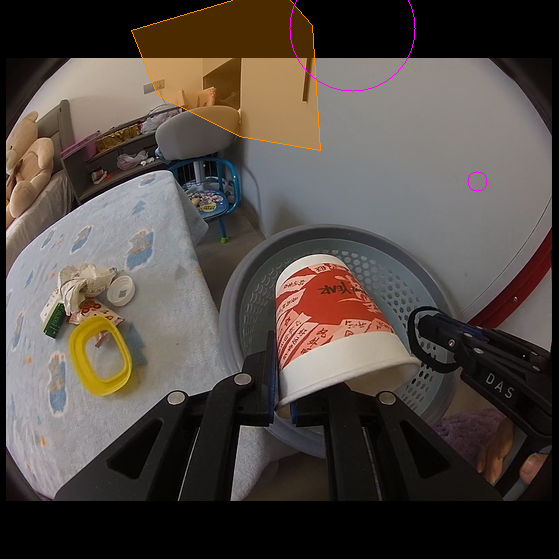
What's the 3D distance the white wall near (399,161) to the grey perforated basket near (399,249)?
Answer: Approximately 0.15 metres.
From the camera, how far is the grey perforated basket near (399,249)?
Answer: Approximately 0.25 metres.
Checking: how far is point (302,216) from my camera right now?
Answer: Approximately 0.58 metres.
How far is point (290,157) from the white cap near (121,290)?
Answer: Approximately 0.54 metres.
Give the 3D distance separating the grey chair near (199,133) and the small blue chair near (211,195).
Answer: Approximately 0.30 metres.
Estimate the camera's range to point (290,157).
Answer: Approximately 0.51 metres.
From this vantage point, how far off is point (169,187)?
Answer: Approximately 0.37 metres.
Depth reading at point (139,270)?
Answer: Approximately 0.23 metres.
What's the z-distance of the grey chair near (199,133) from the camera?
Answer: Approximately 0.62 metres.
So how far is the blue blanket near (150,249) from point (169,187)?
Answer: Approximately 0.21 metres.
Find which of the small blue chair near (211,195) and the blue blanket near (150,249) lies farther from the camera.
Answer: The small blue chair.
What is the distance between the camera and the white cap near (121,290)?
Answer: Approximately 0.21 metres.
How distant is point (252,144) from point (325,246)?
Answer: Approximately 0.68 metres.
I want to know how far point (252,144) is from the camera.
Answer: Approximately 0.68 metres.
